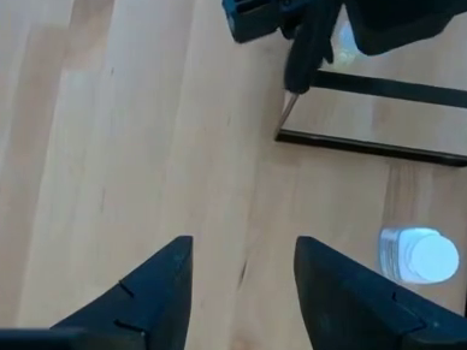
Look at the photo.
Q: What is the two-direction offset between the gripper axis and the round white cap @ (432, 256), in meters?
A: Shift 0.18 m to the right and 0.11 m down.
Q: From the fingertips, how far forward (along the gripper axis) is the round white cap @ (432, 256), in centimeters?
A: About 19 cm, forward only.
